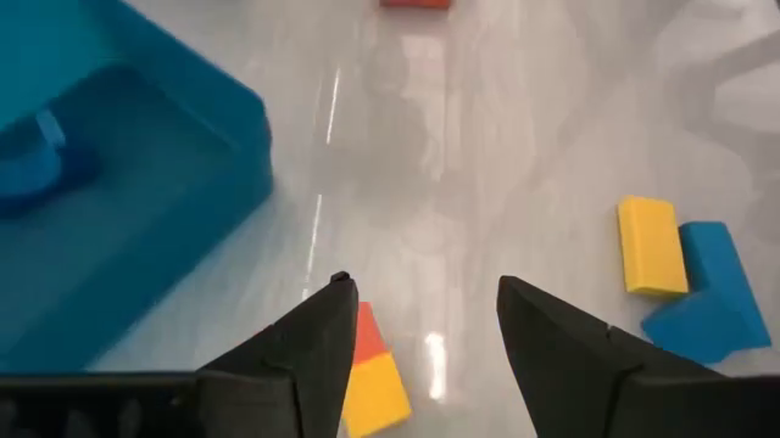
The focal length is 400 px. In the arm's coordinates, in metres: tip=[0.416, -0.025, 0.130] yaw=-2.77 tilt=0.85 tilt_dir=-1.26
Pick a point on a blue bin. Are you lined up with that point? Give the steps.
Blue bin: pixel (174, 139)
Going straight down, the gripper lands at: (397, 361)
Gap right in the image ≈ -0.150 m
Gap up in the image ≈ 0.137 m
Image right, in the arm's axes = (cos(yaw), sin(yaw)) = (cos(-2.77), sin(-2.77)) = (-0.932, -0.363)
Image up, in the arm's axes = (-sin(yaw), cos(yaw)) = (0.363, -0.932)
Move = gap right × image right + gap up × image up = -0.150 × (-0.932, -0.363) + 0.137 × (0.363, -0.932) = (0.190, -0.073) m
New position = tip + move = (0.416, -0.025) + (0.190, -0.073) = (0.606, -0.098) m
Distance to move = √(0.190² + (-0.073)²) = 0.204 m
Lined up (within 0.02 m)? 0.204 ≥ 0.02, so no
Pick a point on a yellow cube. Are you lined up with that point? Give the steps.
Yellow cube: pixel (653, 265)
Going straight down, the gripper lands at: (397, 361)
Gap right in the image ≈ 0.149 m
Gap up in the image ≈ 0.051 m
Image right, in the arm's axes = (cos(yaw), sin(yaw)) = (cos(-2.77), sin(-2.77)) = (-0.932, -0.363)
Image up, in the arm's axes = (-sin(yaw), cos(yaw)) = (0.363, -0.932)
Move = gap right × image right + gap up × image up = 0.149 × (-0.932, -0.363) + 0.051 × (0.363, -0.932) = (-0.120, -0.102) m
New position = tip + move = (0.416, -0.025) + (-0.120, -0.102) = (0.296, -0.127) m
Distance to move = √((-0.120)² + (-0.102)²) = 0.157 m
Lined up (within 0.02 m)? 0.157 ≥ 0.02, so no
